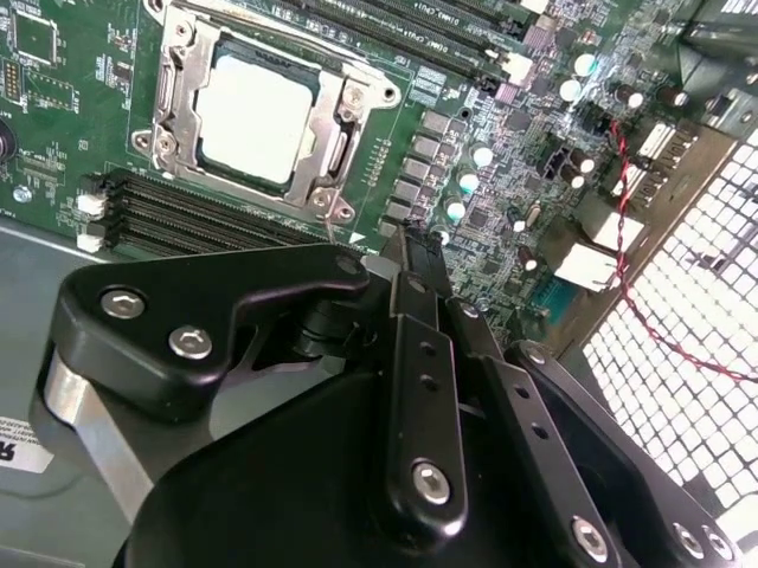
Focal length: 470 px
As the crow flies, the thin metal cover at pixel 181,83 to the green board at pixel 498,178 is 13.6 cm.
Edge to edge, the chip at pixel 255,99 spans 4.4 cm.
